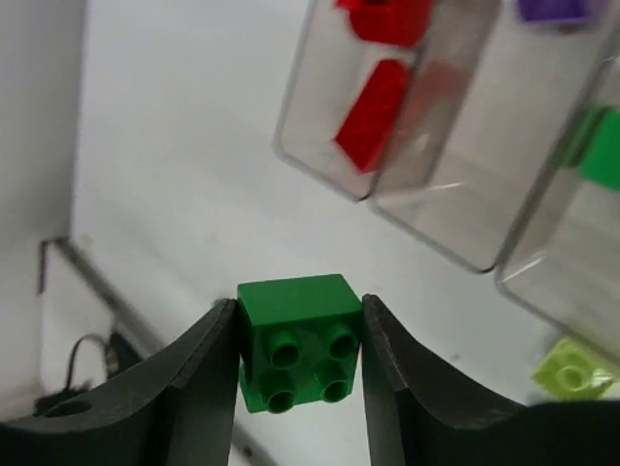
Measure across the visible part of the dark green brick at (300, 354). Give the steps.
Physical span ≈ 3.5 cm
Opposite edges: (299, 278), (301, 404)
Span in the image = sqrt((301 - 299)^2 + (404 - 278)^2) = 126 px
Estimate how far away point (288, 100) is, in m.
0.371
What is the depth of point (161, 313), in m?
0.564
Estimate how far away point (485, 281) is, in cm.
30.4
